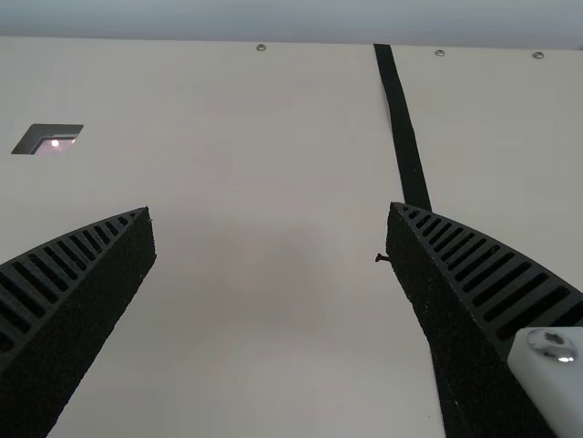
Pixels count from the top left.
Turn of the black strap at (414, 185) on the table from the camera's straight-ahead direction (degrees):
2°
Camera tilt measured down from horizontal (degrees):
54°
